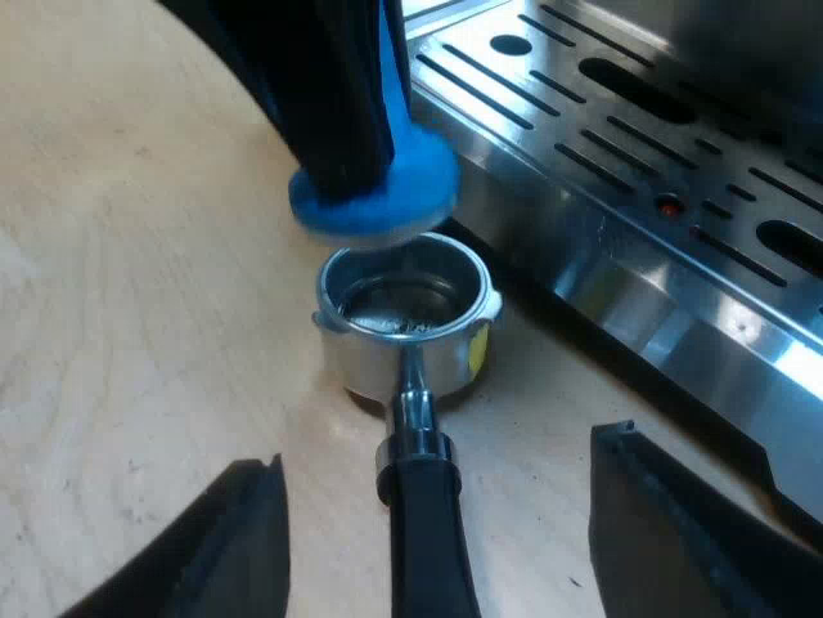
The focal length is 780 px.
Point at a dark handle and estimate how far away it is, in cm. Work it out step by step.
Pixel: (432, 586)
Edges: (391, 545), (464, 536)
Span in pixels = sqrt((464 - 391)^2 + (545 - 536)^2) = 74 px
True span: about 2.0 cm
Depth = focal length * true span / span in pixels = 780 * 2.0 / 74 = 21.1 cm
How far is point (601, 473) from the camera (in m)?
0.119
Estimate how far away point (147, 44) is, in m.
0.438
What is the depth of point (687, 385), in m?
0.260
